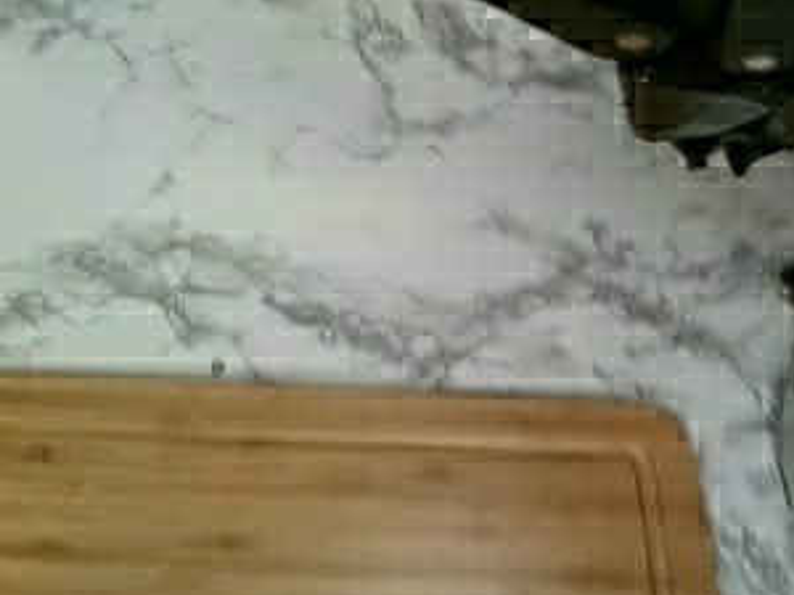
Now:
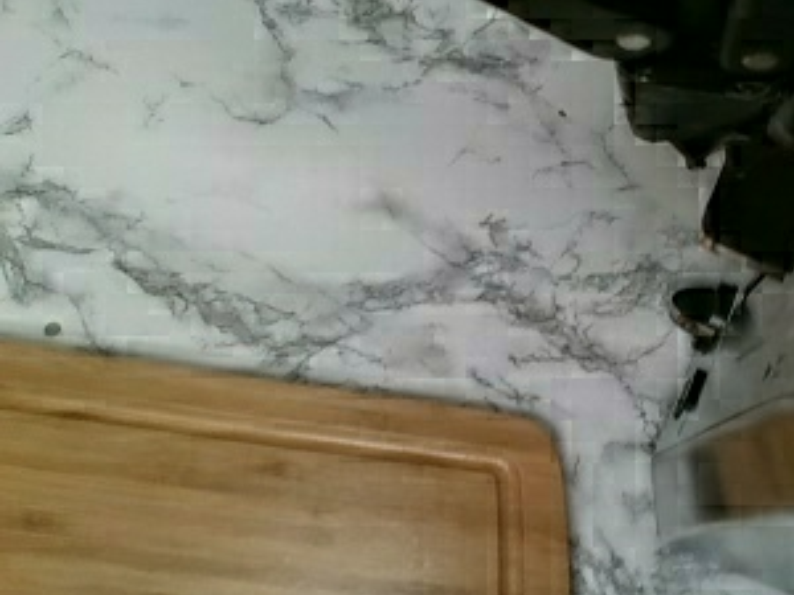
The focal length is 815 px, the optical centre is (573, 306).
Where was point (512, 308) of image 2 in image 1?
[623, 304]
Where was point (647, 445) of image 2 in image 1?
[765, 423]
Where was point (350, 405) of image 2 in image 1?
[493, 409]
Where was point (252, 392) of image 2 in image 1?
[405, 405]
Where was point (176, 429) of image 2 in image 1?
[342, 445]
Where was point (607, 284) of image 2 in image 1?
[706, 272]
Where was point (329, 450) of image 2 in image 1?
[480, 451]
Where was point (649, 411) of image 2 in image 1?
[762, 391]
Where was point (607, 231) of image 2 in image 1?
[700, 222]
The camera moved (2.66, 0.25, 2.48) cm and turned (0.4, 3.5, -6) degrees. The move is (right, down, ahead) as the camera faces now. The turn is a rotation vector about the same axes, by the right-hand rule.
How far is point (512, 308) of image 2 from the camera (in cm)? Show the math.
Match in image 1: (623, 304)
Lens distortion: small
Corrected for the turn = (623, 304) rotated by (-0.4, -3.5, 6) degrees = (573, 312)
Disparity in x = 573 − 512 = 61 px
Pixels from centre = 573 − 573 = 0 px
Depth = (focal length × move right − pixels from centre × move ahead) ÷ disparity = (815 × 2.66 − 0 × 2.48) ÷ 61 = (2167.9 − 0) ÷ 61 = 2167.9 ÷ 61 = 35.5 cm
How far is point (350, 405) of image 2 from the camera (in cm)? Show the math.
Match in image 1: (493, 409)
Lens distortion: small
Corrected for the turn = (493, 409) rotated by (-0.4, -3.5, 6) degrees = (432, 404)
Disparity in x = 432 − 350 = 82 px
Pixels from centre = 432 − 573 = -141 px
Depth = (focal length × move right − pixels from centre × move ahead) ÷ disparity = (815 × 2.66 − (-141) × 2.48) ÷ 82 = (2167.9 − (-349.68)) ÷ 82 = 2517.58 ÷ 82 = 30.7 cm
